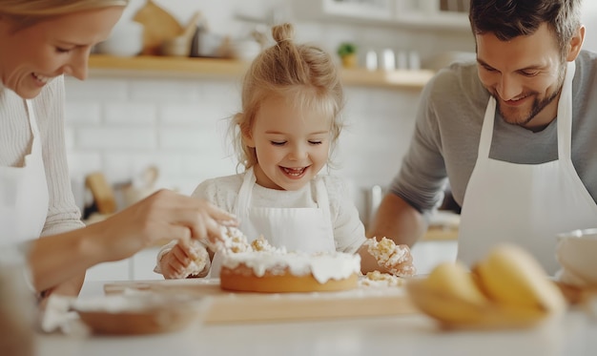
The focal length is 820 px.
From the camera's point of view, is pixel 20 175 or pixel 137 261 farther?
pixel 137 261

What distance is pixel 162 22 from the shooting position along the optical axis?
13.5 feet

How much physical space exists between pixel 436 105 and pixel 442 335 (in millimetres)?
1487

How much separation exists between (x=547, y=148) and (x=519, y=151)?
80mm

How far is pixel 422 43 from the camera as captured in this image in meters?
4.86

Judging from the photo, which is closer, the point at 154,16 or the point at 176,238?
the point at 176,238

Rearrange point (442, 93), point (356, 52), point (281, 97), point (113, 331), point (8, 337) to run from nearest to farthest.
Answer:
point (8, 337) < point (113, 331) < point (281, 97) < point (442, 93) < point (356, 52)

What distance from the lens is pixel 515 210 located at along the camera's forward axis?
2281 millimetres

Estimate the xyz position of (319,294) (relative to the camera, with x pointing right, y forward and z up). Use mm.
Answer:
(36, 1453, -206)

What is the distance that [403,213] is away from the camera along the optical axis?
2768 millimetres

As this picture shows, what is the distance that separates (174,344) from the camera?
1.08m

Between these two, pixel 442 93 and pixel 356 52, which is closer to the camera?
pixel 442 93

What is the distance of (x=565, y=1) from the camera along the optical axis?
2145mm

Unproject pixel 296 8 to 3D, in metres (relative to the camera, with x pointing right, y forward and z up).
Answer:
(-0.01, 4.41, 0.91)

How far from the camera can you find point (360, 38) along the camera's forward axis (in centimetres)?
467

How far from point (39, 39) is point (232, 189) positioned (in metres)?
0.84

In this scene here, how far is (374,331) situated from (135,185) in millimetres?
2920

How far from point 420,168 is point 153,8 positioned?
1.98 metres

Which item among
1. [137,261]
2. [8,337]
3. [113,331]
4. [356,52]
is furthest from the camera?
[356,52]

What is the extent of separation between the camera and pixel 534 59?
2.10 metres

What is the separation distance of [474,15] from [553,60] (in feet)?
0.78

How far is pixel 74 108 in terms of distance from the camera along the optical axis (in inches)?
159

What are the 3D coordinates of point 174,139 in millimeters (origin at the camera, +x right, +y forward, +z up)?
(-635, 4227, 196)
